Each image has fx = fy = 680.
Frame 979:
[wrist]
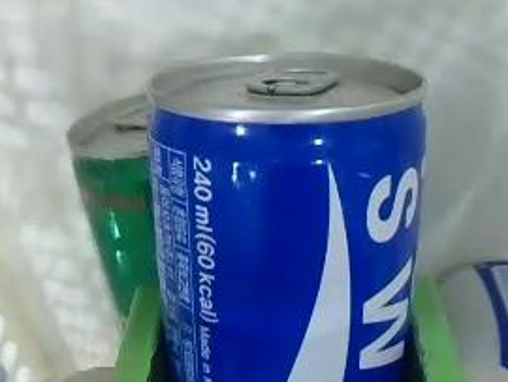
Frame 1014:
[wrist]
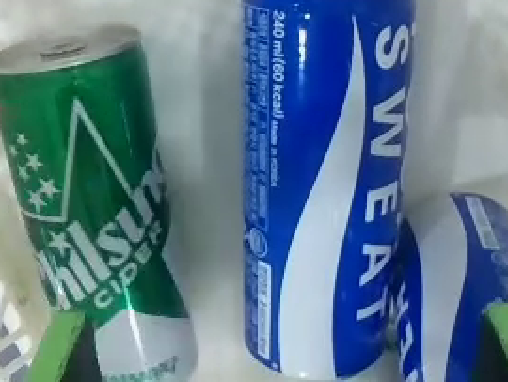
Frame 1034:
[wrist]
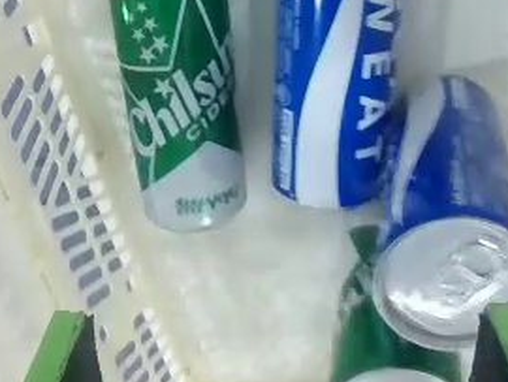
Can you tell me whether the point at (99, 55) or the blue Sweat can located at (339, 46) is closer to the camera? Should be the blue Sweat can located at (339, 46).
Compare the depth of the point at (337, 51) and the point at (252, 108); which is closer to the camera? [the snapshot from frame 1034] The point at (337, 51) is closer.
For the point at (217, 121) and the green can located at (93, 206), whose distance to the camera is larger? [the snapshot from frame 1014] I'd go with the point at (217, 121).
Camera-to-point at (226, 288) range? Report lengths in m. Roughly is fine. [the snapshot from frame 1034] The camera is 0.39 m from the point at (226, 288).
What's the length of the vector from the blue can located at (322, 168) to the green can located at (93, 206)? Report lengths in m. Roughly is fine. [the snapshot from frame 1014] Around 0.07 m, point to point.
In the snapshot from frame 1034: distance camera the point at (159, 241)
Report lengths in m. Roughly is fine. Roughly 0.38 m from the viewpoint.
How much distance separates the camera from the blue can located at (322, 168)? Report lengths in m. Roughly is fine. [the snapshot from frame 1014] It's about 0.19 m away.
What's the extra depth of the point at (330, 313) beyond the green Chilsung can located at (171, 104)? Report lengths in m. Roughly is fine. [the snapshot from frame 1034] Roughly 0.10 m farther from the camera.
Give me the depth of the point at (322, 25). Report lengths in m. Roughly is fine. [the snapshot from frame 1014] I'd say 0.17 m.
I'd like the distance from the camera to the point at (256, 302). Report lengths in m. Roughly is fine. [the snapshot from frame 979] I'd say 0.11 m.
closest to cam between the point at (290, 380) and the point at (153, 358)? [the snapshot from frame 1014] The point at (153, 358) is nearer the lens.
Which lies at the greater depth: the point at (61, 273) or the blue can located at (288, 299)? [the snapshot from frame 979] My answer is the point at (61, 273).
